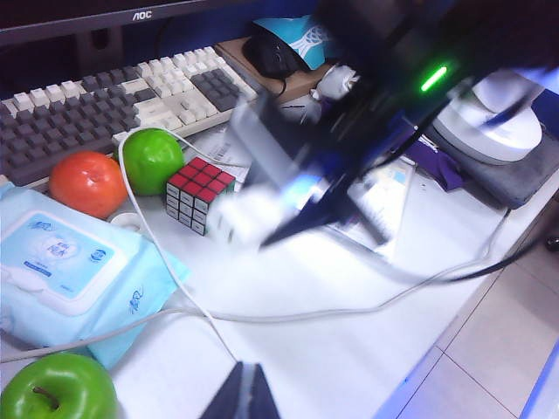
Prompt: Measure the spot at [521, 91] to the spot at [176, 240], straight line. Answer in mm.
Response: roughly 557 mm

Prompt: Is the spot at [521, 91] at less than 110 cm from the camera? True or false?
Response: true

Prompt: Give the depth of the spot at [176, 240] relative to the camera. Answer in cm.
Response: roughly 47 cm

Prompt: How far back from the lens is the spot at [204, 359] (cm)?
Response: roughly 39 cm

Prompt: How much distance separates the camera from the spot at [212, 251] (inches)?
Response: roughly 19 in

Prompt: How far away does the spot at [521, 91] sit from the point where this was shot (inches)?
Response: roughly 24 in

